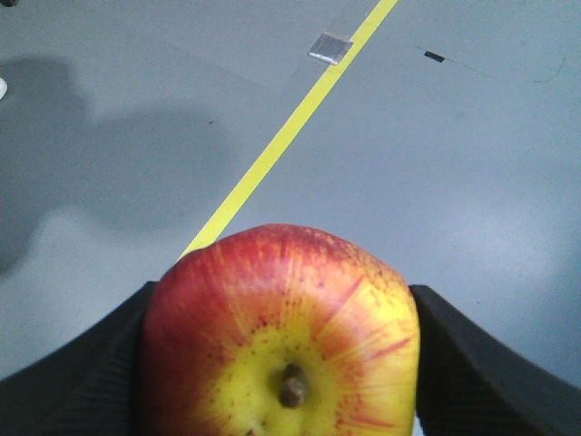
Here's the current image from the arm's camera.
Looking from the camera, how much further away is point (361, 27) than the apple at pixel (282, 337)? Tell me briefly. By about 145cm.
How far is point (341, 107) from the apple at pixel (282, 337)? Tell me briefly. About 136cm.
point (97, 418) further from lens than point (518, 118)
(Y/N) N.
What margin of depth does point (352, 148) have over point (418, 362)? Tell me briefly. Approximately 122cm.
Point (341, 107) — depth? Tell me briefly. I'd say 140cm.
